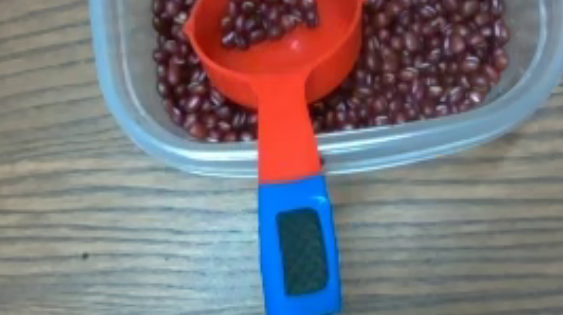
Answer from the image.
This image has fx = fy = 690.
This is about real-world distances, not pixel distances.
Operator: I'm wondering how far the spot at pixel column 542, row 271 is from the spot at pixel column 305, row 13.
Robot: It's about 14 cm.
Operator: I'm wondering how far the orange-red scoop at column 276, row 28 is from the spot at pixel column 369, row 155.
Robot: It's about 8 cm.
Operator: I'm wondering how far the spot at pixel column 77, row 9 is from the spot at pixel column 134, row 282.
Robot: It's about 13 cm.
